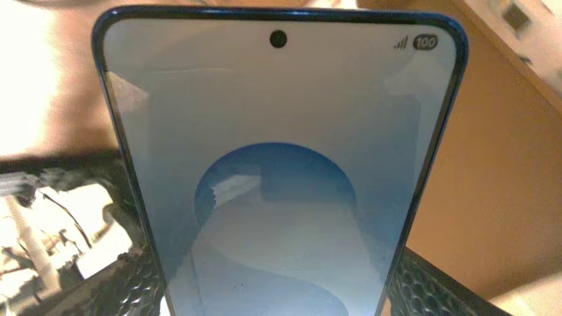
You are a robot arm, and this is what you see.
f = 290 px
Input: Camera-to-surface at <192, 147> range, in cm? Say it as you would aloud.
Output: seven centimetres
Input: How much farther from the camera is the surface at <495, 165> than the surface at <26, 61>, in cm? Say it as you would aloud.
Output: forty-seven centimetres
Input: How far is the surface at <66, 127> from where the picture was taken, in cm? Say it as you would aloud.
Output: forty centimetres
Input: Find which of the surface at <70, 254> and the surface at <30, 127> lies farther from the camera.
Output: the surface at <70, 254>
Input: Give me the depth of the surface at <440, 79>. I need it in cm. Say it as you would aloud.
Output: six centimetres
